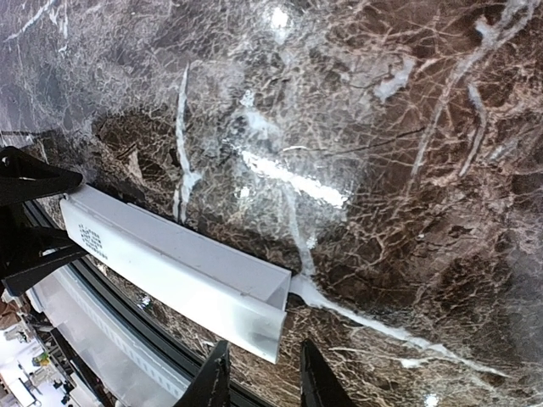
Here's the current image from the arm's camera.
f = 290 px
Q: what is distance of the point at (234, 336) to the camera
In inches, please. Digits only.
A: 4.0
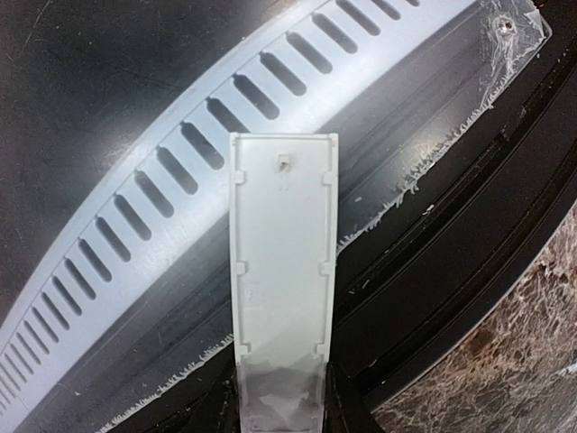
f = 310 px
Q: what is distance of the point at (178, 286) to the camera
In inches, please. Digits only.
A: 3.6
